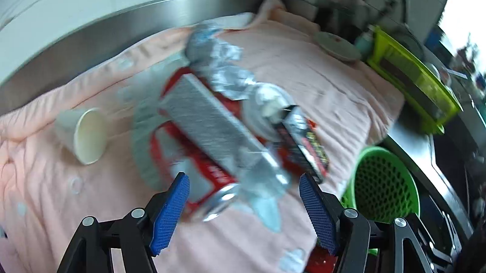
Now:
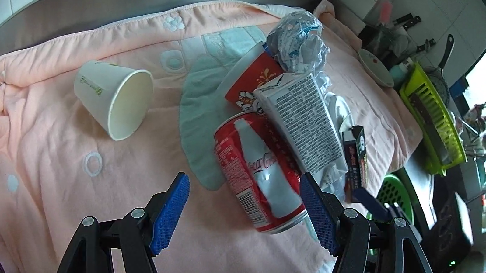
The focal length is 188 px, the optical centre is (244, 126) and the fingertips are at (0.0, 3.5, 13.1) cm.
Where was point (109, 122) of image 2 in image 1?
[77, 152]
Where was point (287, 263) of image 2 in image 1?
[239, 253]
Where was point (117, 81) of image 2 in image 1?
[76, 121]
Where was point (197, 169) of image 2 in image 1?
[146, 177]
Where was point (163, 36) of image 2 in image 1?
[117, 76]
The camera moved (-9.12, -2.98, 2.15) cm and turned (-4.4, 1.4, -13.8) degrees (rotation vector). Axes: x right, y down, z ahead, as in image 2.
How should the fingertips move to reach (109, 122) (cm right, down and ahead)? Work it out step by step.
Same point in image 1: (77, 152)
Lens distortion: too large to triangulate
Estimated depth ≈ 13.4 cm
Right of the camera ≈ -11.9 cm
Down from the camera ≈ -0.4 cm
From the fingertips = (right, down, depth) - fingertips = (-11.9, -0.4, 13.4) - (0.0, 3.5, 13.1) = (-11.9, -3.9, 0.3) cm
Would the fingertips close on that exact spot? no
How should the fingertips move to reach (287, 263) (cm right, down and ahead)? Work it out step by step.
Same point in image 1: (239, 253)
Lens distortion: too large to triangulate
Estimated depth ≈ 16.6 cm
Right of the camera ≈ 4.8 cm
Down from the camera ≈ 15.4 cm
From the fingertips = (right, down, depth) - fingertips = (4.8, 15.4, 16.6) - (0.0, 3.5, 13.1) = (4.8, 11.9, 3.5) cm
Would the fingertips close on that exact spot? no
